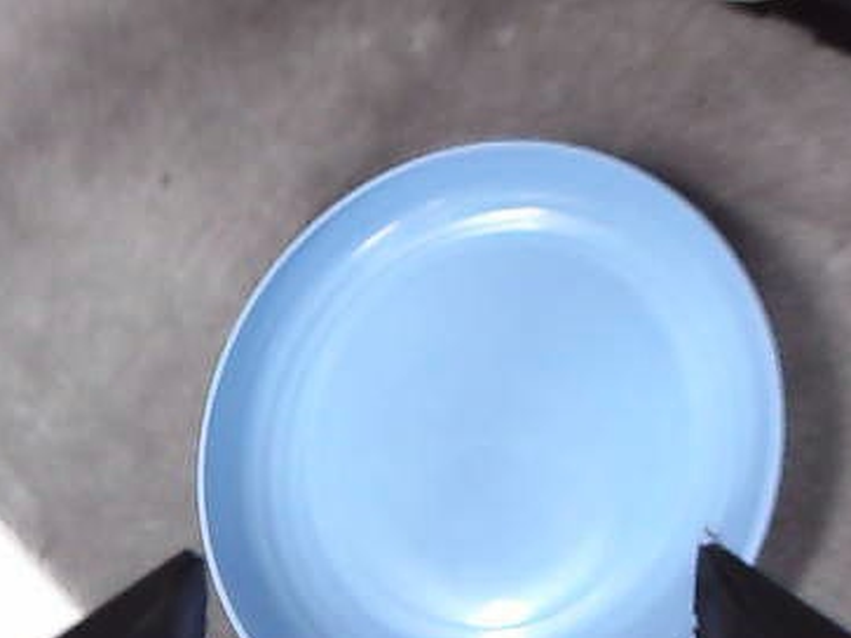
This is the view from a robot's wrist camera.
<question>Approach-axis distance from fingertips to the blue plate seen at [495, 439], please.
1) 33.3 in 2) 8.3 in 3) 16.6 in 4) 4.1 in</question>
<answer>2</answer>
<question>to reach the blue plate do the jaws go right?
1) No 2) Yes</question>
<answer>2</answer>
